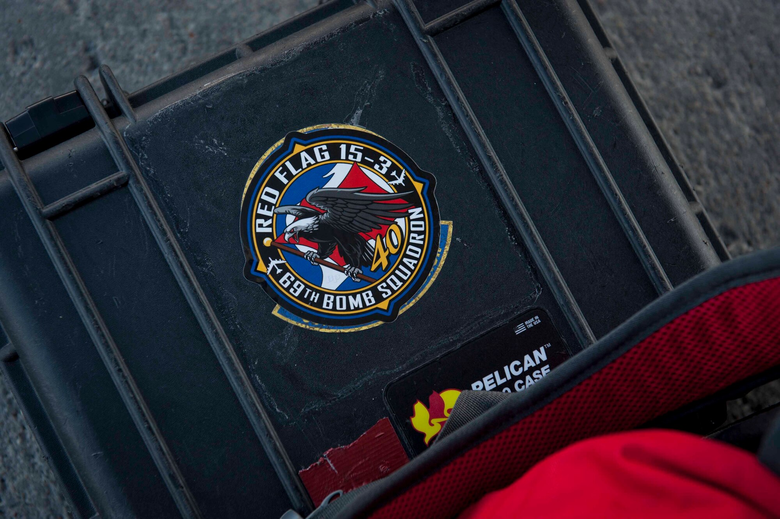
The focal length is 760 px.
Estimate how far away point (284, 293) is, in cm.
37.8
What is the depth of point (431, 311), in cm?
38.4
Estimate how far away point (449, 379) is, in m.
0.380
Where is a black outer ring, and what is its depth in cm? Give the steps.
Position in the image: (421, 271)
Opposite edges: (241, 240), (438, 218)
Size in the image = √((438 - 241)² + (240 - 218)²) = 198 px
Actual size ≈ 10.0 cm
Depth = focal length · actual size / size in the image = 760 · 10.0 / 198 = 38.4 cm
